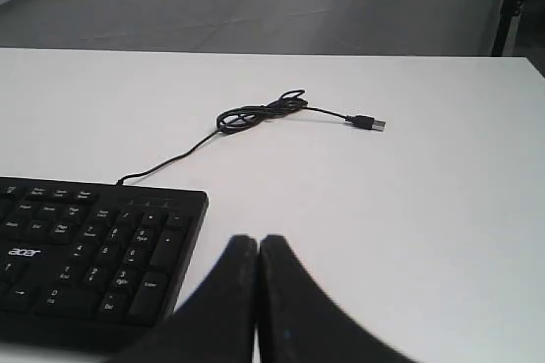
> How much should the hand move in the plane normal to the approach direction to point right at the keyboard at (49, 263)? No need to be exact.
left 0.14 meters, down 0.11 meters
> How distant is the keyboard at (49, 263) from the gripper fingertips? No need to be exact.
approx. 0.26 meters
